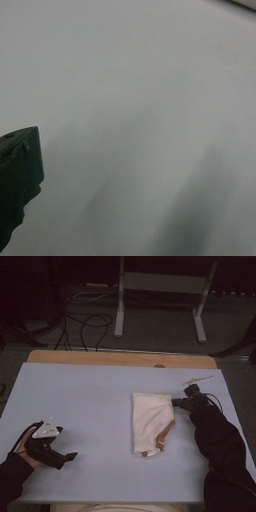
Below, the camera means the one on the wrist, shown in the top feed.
**which is nearer, point (74, 143) or point (140, 236)**
Point (140, 236)

**How far off is point (134, 190) from whoever took this picture? Give it in inches.**
5.0 in

**If you measured straight from point (245, 234) to point (140, 236) with a ruler, what would you get? Give it in inches.**
2.1 in

